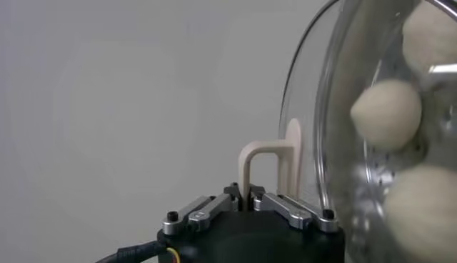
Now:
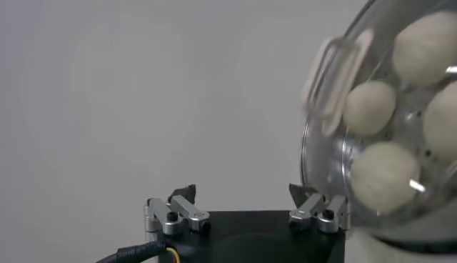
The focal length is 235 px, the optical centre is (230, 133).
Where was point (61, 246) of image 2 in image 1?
out of view
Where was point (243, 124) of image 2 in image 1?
[249, 141]
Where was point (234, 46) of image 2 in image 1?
[217, 59]
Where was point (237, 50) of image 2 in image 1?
[222, 63]
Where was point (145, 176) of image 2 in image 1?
[160, 219]
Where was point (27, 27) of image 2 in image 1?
[6, 98]
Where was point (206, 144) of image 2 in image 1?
[214, 171]
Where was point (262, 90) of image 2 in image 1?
[260, 99]
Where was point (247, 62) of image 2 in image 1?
[236, 73]
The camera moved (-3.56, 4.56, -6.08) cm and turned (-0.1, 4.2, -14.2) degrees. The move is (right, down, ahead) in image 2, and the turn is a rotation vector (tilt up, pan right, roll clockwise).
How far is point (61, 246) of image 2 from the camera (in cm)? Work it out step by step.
Same point in image 1: out of view, so can't triangulate
Depth by eye ≈ 68.1 cm
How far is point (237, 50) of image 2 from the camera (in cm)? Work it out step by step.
Same point in image 1: (222, 63)
Lens distortion: small
With the camera's turn undone = (222, 63) rotated by (0.1, -4.2, 14.2) degrees = (222, 60)
Shift in x = 222 - 237 = -15 px
Pixels from centre = 222 - 230 = -8 px
Depth = (focal length × move right - pixels from centre × move ahead) / shift = (235 × (-3.56) - (-8) × (-6.08)) / (-15) = (-836.6 - 48.64) / (-15) = -885.24 / (-15) = 59.0 cm
